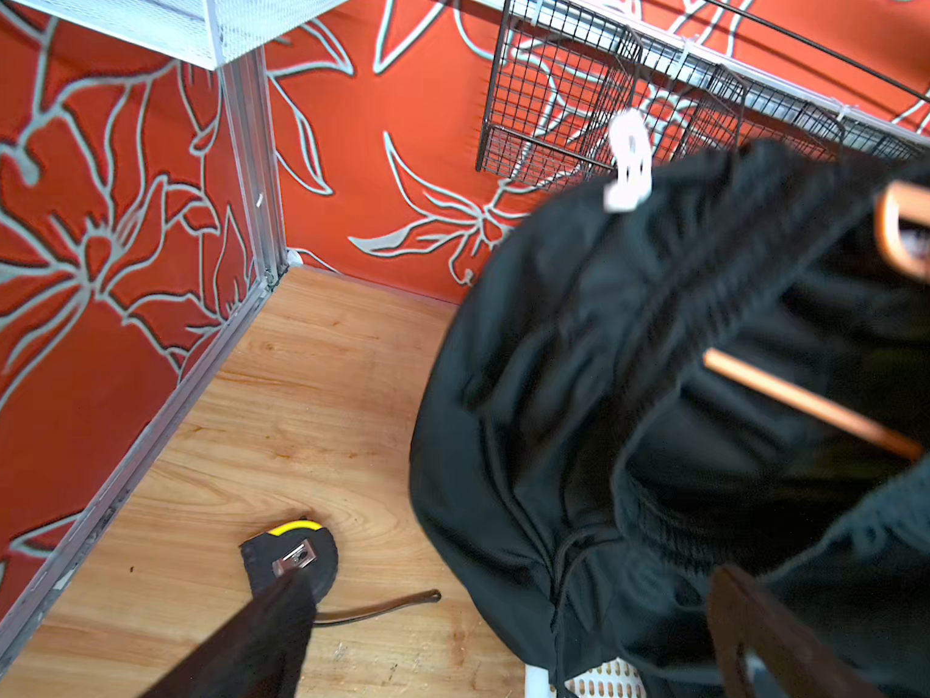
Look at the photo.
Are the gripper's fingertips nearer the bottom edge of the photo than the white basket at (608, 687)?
no
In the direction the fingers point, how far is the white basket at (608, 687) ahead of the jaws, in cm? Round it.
around 15 cm
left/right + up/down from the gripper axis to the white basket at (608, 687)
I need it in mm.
right 95 mm, then down 350 mm
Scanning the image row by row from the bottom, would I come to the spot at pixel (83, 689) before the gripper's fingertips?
yes
